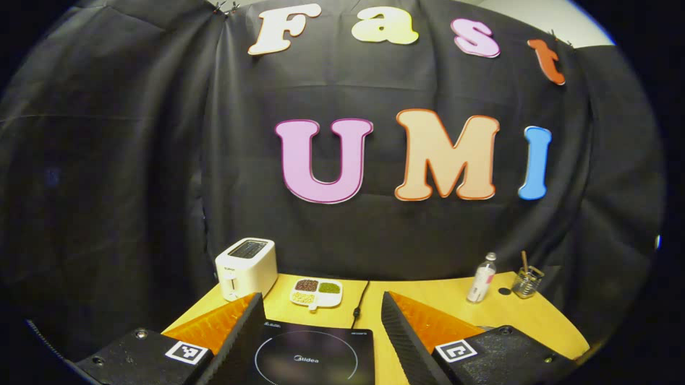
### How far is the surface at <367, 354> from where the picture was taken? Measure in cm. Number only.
35

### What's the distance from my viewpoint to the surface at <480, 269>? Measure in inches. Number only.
23

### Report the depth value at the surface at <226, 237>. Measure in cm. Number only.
79

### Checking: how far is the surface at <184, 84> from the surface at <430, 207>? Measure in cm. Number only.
99

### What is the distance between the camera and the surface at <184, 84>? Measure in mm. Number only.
599

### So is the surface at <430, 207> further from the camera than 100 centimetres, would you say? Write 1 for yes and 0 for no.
0

